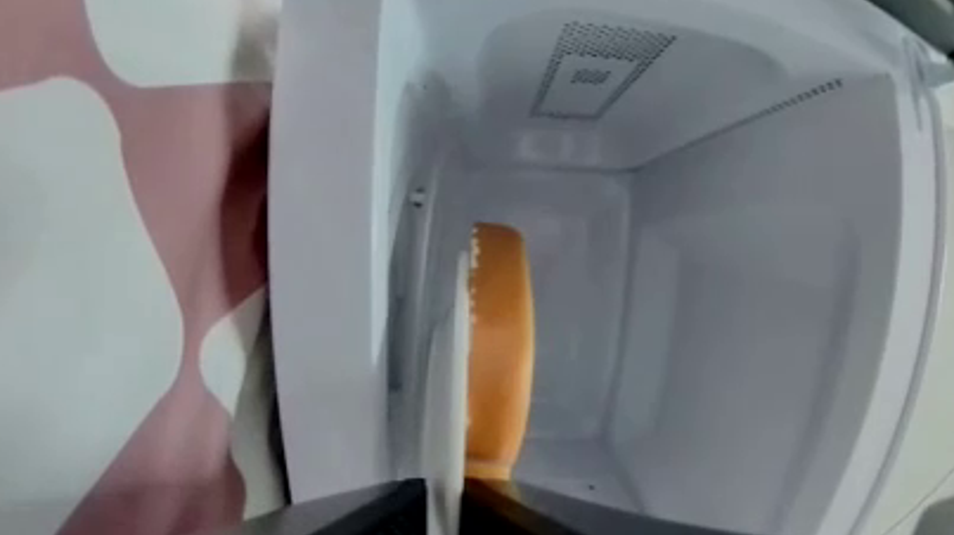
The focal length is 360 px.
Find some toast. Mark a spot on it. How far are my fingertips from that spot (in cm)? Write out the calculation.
Where the fingertips would meet: at (475, 475), depth ≈ 11.0 cm
Toast: at (503, 339), depth ≈ 11.2 cm
Ahead = object depth − fingertip depth = 11.2 − 11.0 = 0.2 cm
Right of the fingertips ≈ 0.9 cm
Down from the fingertips ≈ -4.4 cm
Straight-line distance = √(ahead² + right² + down²) = √(0.2² + 0.9² + (-4.4)²) = 4.5 cm
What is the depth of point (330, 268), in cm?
8.6
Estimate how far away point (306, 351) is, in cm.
9.1
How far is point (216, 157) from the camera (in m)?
0.083
